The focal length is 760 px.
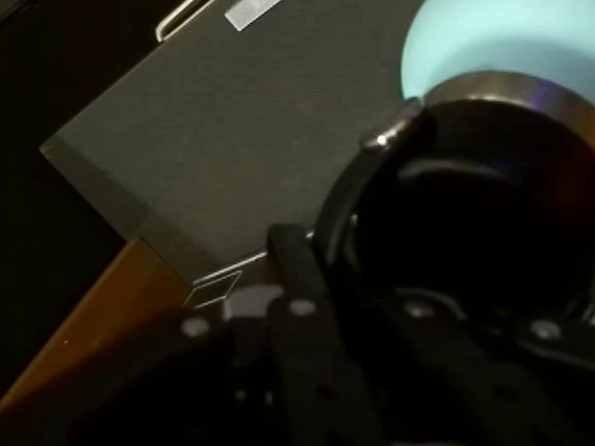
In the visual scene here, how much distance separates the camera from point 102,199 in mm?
650

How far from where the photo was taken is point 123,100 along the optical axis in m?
0.560

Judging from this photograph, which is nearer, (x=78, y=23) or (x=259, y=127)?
(x=259, y=127)

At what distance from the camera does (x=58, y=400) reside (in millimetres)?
100

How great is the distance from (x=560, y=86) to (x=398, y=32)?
28.2 cm

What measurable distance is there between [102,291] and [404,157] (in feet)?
1.671

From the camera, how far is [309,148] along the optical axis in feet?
1.699

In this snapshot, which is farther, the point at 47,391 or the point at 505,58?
the point at 505,58

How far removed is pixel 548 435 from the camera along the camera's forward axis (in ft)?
0.316

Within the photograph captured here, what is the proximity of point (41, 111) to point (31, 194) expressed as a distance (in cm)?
8.2

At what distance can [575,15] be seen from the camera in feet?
0.546

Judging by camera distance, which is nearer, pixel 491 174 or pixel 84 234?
pixel 491 174

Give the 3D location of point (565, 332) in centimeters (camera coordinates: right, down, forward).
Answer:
(4.1, 1.7, 12.6)

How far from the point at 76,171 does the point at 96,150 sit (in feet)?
0.129

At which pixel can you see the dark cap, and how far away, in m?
(493, 209), 0.153 m

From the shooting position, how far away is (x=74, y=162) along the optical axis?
0.634 meters

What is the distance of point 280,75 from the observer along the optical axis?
0.486 m

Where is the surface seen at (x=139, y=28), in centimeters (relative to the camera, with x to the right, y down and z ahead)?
(-16.0, -19.8, 75.6)
